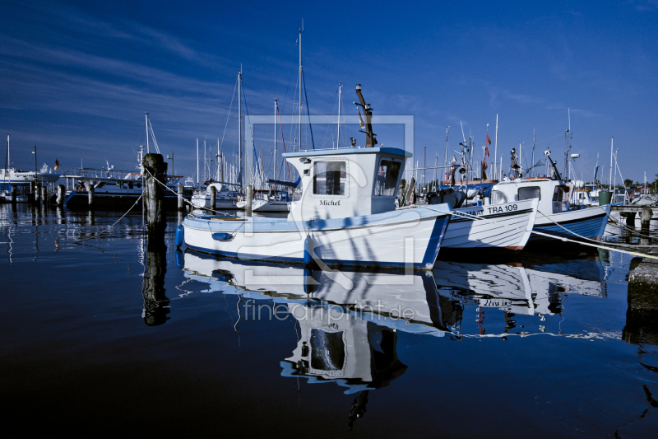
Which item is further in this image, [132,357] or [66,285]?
[66,285]

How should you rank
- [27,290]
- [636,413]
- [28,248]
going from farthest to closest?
[28,248]
[27,290]
[636,413]

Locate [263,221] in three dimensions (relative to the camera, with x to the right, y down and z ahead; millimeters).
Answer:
(-1829, 69, 10398)

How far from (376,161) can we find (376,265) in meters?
2.66

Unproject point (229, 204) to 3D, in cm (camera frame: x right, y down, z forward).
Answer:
(-1216, -182, 4559)

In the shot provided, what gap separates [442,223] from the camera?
8.89m

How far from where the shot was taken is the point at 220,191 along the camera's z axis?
4853cm

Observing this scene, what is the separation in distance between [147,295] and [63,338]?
87.3 inches

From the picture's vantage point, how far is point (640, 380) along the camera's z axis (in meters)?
3.62

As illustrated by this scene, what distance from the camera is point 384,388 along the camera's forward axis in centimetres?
348

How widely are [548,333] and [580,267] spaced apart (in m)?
7.67

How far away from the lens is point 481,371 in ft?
12.6

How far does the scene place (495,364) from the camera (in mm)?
4008

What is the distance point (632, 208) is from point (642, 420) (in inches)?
1095

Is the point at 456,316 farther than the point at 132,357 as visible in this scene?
Yes

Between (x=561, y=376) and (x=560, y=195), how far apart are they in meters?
14.4

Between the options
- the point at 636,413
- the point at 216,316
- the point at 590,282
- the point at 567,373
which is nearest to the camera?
the point at 636,413

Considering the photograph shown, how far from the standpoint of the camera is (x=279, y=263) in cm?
1045

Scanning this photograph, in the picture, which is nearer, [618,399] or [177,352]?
[618,399]

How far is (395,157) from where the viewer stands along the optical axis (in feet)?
32.8

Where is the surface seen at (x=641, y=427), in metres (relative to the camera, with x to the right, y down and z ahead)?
(2.41, 1.60, 2.87)

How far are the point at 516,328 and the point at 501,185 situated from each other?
12.2m

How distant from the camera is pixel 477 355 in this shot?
426 cm
